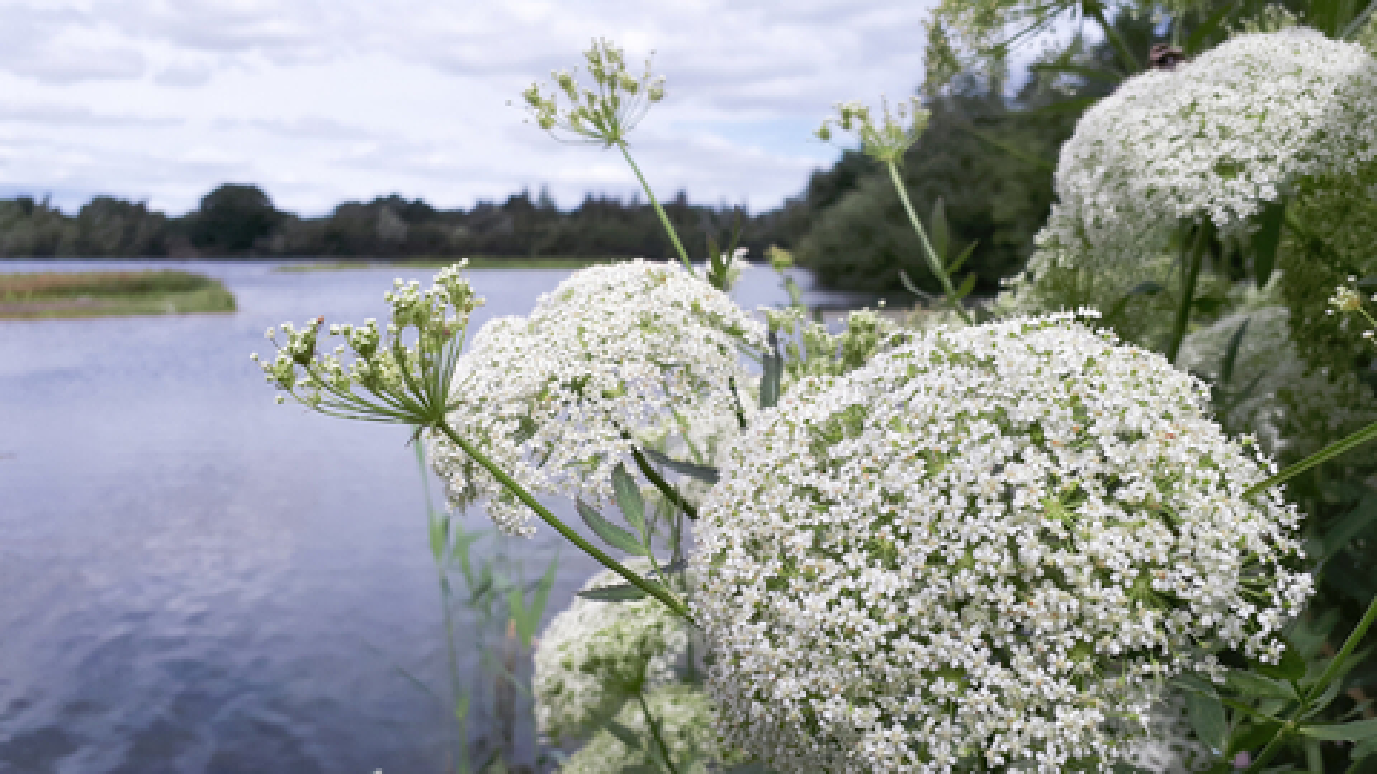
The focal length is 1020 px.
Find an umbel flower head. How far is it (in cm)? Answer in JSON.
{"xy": [595, 385], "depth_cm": 30.3}
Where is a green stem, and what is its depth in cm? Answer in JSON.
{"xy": [563, 526], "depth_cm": 26.7}
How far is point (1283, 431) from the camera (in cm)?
43.0
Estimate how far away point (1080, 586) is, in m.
0.250
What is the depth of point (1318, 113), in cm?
34.3
